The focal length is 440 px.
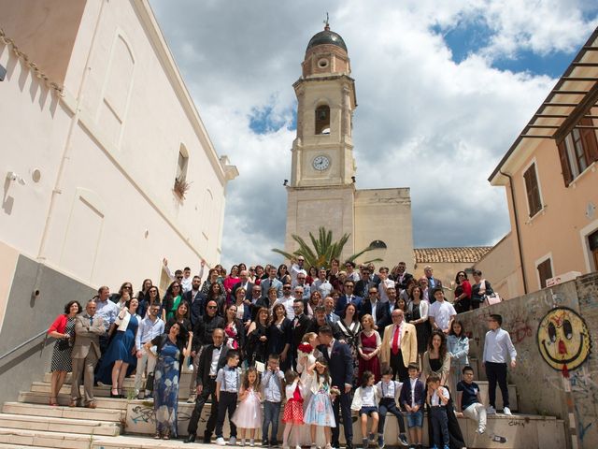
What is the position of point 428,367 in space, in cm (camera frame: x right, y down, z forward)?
(220, 242, 751)

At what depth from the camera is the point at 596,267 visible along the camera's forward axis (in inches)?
424

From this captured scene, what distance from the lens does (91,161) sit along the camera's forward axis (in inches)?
399

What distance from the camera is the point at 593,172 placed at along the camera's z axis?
35.0 ft

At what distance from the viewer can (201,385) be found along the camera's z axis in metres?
6.87

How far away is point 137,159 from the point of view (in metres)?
12.6

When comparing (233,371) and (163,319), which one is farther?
(163,319)

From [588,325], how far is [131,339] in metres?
7.59

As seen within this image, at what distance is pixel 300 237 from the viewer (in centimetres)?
3186

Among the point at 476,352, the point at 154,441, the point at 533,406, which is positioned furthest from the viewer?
the point at 476,352

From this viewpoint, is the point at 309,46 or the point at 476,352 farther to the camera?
the point at 309,46

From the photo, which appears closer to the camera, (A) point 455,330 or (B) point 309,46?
(A) point 455,330

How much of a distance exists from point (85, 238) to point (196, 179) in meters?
7.71

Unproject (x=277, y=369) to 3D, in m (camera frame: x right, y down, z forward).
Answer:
(-0.35, 2.29, 7.00)

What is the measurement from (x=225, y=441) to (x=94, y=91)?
832cm

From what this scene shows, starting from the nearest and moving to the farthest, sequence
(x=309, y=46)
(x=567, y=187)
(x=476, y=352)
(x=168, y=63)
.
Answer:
(x=476, y=352), (x=567, y=187), (x=168, y=63), (x=309, y=46)

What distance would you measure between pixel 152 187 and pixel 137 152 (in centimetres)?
138

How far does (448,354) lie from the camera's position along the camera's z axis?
7.31 meters

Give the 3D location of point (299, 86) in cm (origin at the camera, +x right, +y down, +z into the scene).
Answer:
(4, -1110, 3559)

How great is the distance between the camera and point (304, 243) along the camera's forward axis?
2917 cm

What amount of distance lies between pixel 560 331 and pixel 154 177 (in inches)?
450

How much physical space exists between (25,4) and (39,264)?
21.3ft

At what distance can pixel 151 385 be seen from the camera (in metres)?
7.63
